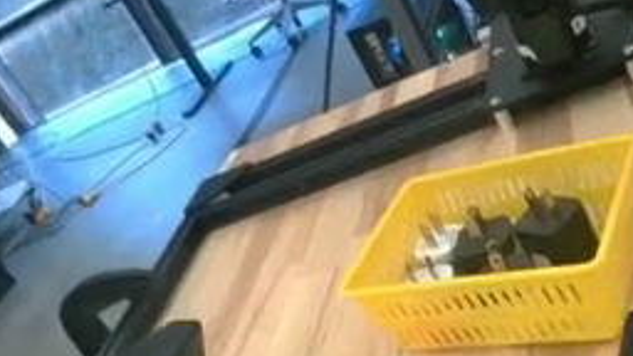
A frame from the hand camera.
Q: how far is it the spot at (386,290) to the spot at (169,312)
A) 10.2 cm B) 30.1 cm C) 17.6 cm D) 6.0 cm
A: B)
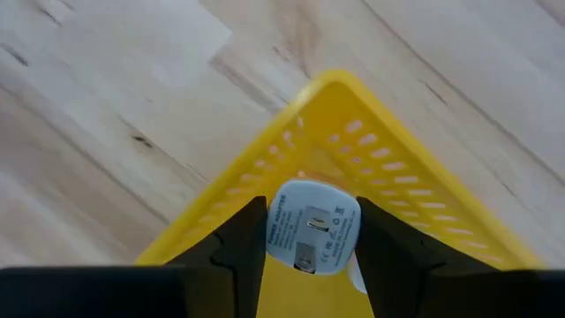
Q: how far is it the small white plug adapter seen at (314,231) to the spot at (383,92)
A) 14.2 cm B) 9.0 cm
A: B)
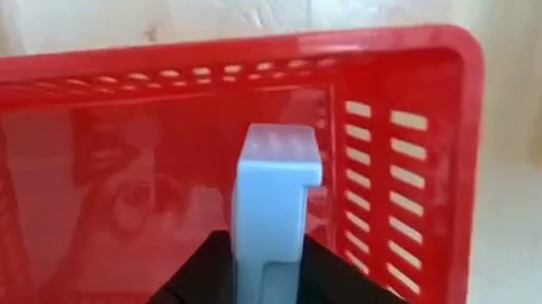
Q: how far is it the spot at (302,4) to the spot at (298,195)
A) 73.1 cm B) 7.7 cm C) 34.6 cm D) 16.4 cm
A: B)
